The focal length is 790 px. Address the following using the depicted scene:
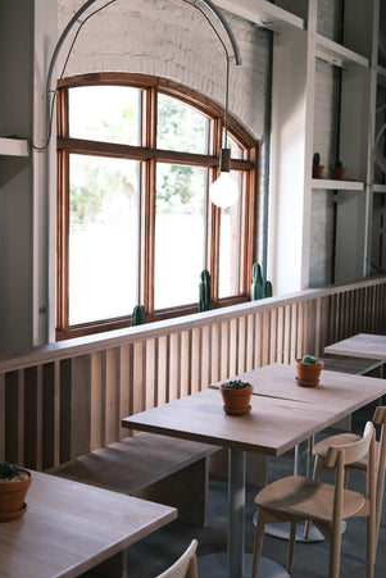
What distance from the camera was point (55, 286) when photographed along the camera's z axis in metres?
4.79

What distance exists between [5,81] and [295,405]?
2.26 m

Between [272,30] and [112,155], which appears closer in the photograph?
[112,155]

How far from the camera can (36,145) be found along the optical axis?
4107mm

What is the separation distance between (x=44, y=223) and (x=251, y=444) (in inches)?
66.4

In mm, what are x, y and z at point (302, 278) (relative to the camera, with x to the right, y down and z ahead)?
(983, -93, 7158)

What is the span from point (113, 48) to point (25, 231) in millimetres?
1618

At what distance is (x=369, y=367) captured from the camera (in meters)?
6.55

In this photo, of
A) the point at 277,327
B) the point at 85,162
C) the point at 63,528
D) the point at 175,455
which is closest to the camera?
the point at 63,528

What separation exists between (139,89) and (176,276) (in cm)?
151

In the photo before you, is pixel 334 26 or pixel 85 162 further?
pixel 334 26

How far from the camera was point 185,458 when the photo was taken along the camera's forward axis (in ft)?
13.7

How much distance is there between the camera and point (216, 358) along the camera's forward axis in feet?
17.9

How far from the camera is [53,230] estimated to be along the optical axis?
4.23 m

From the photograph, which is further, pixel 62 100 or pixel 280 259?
pixel 280 259

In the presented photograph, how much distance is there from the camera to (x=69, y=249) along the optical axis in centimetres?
516

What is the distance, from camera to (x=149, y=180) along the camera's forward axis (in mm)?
5839

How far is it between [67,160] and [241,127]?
2.26 m

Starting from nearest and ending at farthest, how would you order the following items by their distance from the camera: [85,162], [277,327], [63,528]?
1. [63,528]
2. [85,162]
3. [277,327]

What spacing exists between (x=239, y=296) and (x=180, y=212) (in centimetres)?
117

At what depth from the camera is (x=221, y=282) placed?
6928 millimetres

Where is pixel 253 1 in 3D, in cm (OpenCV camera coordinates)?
(46, -221, 607)

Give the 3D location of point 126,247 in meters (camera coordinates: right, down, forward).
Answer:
(-0.48, -0.30, 5.74)
